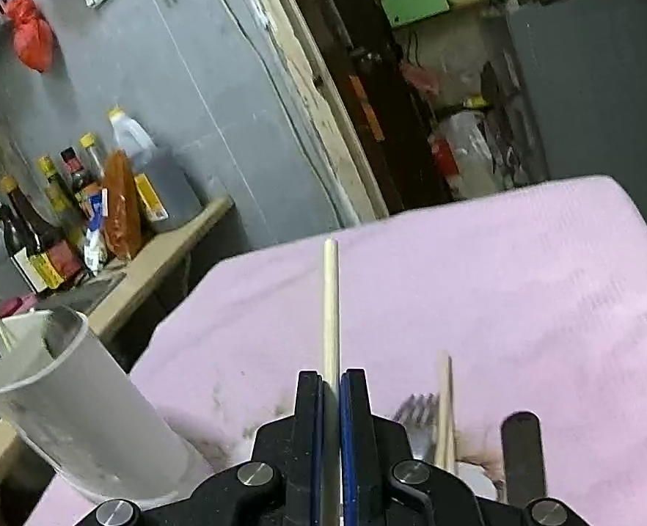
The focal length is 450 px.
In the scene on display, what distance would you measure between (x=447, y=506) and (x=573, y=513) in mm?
23

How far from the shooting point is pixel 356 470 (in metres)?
0.080

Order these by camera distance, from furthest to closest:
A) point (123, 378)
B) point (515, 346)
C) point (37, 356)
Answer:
1. point (37, 356)
2. point (515, 346)
3. point (123, 378)

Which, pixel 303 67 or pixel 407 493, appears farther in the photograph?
pixel 303 67

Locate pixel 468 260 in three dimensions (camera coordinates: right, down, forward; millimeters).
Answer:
(114, -3, 344)

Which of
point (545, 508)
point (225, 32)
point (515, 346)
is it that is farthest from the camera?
point (225, 32)

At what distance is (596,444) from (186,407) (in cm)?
28.0

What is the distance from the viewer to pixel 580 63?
2.699 ft

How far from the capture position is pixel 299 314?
1.213ft

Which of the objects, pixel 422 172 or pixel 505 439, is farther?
pixel 422 172

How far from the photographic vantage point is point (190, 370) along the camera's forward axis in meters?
0.360

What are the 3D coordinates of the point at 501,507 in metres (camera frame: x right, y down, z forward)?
(0.032, 0.044, 0.068)

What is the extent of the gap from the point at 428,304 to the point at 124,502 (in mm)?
275

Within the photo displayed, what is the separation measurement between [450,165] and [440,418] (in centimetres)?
142.6

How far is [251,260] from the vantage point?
0.519 meters

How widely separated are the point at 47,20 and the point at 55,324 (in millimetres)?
878

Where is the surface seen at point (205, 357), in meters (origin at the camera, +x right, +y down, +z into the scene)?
(-0.100, 0.080, 0.368)

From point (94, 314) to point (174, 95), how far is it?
0.417 metres

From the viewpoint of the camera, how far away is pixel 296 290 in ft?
1.324

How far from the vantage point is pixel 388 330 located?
0.313 m

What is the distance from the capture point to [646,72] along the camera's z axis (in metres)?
0.782

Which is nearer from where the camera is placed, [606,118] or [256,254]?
[256,254]

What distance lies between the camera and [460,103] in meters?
1.662
